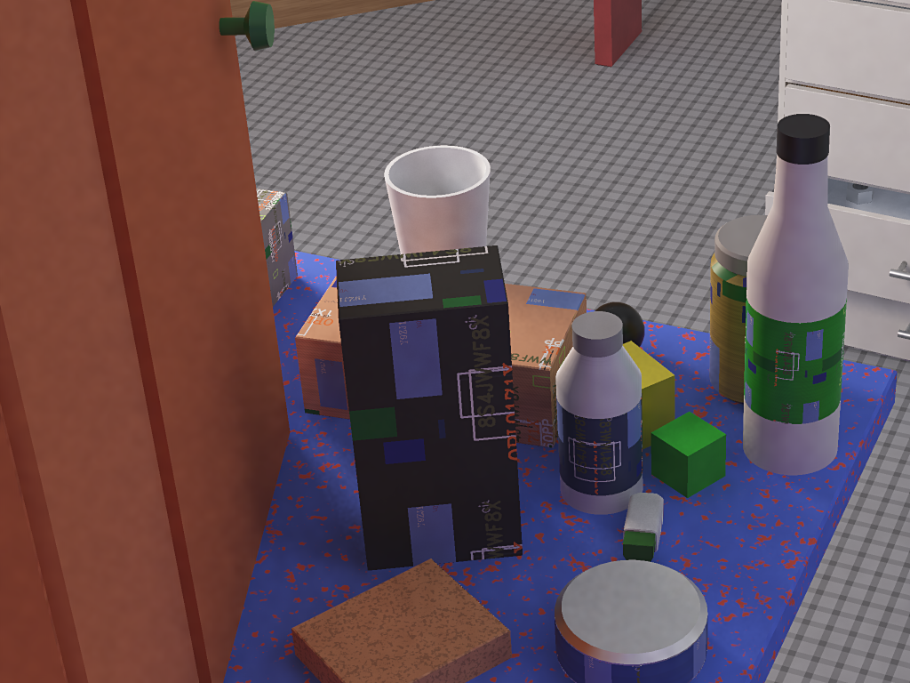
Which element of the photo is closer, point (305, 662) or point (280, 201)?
point (305, 662)

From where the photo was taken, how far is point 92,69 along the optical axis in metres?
0.852

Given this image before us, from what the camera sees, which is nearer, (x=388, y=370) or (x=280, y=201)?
(x=388, y=370)

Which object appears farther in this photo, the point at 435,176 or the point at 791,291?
the point at 435,176

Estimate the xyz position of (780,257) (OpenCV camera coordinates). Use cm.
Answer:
(19.1, -4.9, 113.5)

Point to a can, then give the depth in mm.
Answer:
[631, 625], 1058 mm

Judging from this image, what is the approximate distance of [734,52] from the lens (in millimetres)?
3737

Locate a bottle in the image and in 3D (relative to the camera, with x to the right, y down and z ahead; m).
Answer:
[599,418], at (0.086, 0.046, 1.151)

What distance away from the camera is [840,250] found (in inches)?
45.02

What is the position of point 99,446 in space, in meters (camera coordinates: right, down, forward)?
(-0.144, 0.043, 0.783)

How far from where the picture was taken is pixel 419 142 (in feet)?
11.526

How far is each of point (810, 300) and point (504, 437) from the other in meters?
0.199

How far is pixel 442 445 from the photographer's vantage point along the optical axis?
1.113 metres

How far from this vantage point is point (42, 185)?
2.322ft

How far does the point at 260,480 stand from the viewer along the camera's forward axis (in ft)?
3.896

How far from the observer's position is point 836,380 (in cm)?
118.6

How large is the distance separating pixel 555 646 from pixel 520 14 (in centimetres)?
297.7

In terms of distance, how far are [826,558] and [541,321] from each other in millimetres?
1345

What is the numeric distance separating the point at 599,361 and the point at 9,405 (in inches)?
22.29
